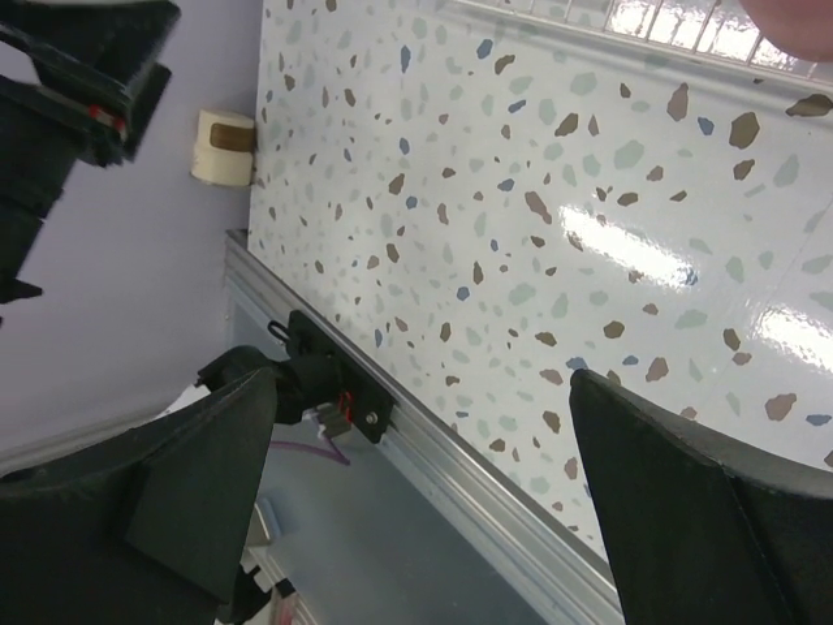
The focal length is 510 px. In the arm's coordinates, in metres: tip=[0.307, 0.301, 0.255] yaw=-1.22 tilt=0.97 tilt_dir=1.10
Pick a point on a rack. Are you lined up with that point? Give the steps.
Rack: at (712, 33)
Where the gripper would land if lowered vertically: (702, 286)
Offset right in the picture ≈ -0.007 m
Offset up in the picture ≈ 0.143 m
Picture right, in the arm's axes = (cos(yaw), sin(yaw)) = (cos(-1.22), sin(-1.22)) = (0.344, -0.939)
Picture up, in the arm's axes = (-sin(yaw), cos(yaw)) = (0.939, 0.344)
Move = offset right * picture right + offset up * picture up = -0.007 * (0.344, -0.939) + 0.143 * (0.939, 0.344) = (0.132, 0.056) m
New position = tip + move = (0.307, 0.301) + (0.132, 0.056) = (0.439, 0.357) m
Length of the move = sqrt(0.132^2 + 0.056^2) = 0.143 m
Lined up (within 0.02 m)? 0.143 >= 0.02, so no
